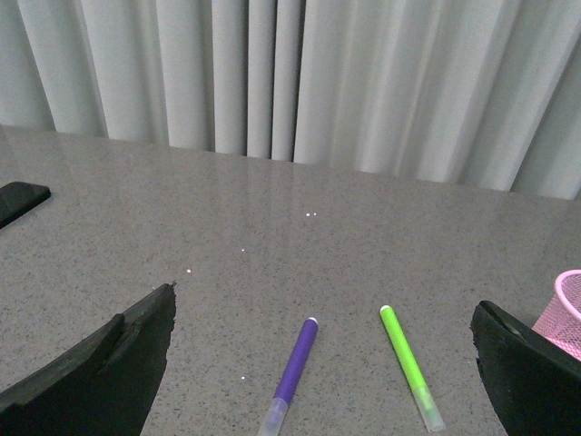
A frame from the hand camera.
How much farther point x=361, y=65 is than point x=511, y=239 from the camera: 9.6 centimeters.
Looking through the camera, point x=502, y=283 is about 45.1 centimeters away.
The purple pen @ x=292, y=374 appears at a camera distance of 32.1 centimeters.
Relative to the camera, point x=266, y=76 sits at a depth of 64.3 centimeters.
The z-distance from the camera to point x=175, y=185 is 62.1 centimeters.
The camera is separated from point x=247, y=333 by 36.7 centimeters.
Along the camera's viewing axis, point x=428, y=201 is 62.2 centimeters out.
